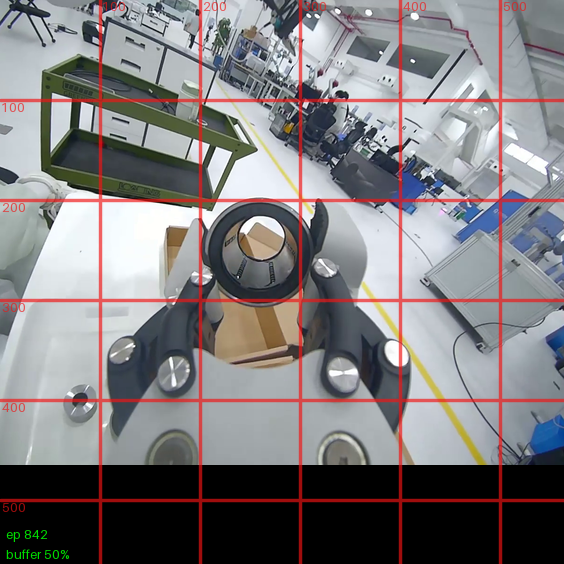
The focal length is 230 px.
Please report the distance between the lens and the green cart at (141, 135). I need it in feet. 5.4ft from the camera.
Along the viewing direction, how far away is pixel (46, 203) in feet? About 1.8ft.
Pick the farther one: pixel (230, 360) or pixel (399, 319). pixel (399, 319)
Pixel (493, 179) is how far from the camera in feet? It's 23.1ft away.
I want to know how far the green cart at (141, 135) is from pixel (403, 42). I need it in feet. It's about 28.6ft.
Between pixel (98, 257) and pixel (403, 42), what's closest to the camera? Pixel (98, 257) is the nearer one.
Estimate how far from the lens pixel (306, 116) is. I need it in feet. Roughly 13.9ft.
